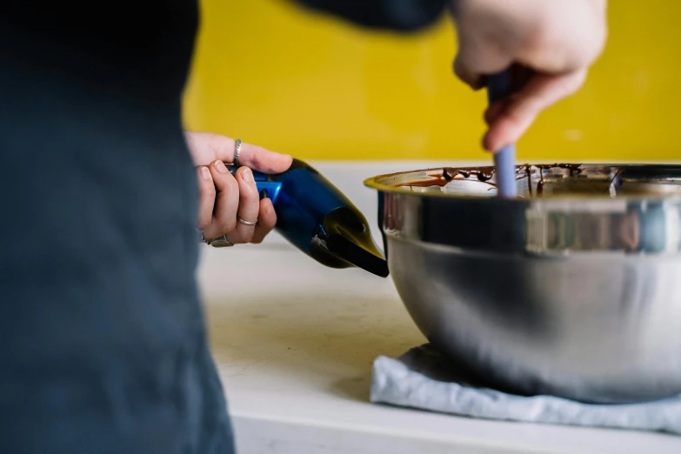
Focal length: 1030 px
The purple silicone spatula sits 77.8 cm from the camera.
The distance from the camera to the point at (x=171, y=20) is 64.8 cm.
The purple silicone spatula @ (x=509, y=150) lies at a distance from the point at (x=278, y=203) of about 31.3 cm.
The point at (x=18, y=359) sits 60.5 cm from the camera.
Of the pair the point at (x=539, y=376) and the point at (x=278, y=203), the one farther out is the point at (x=278, y=203).
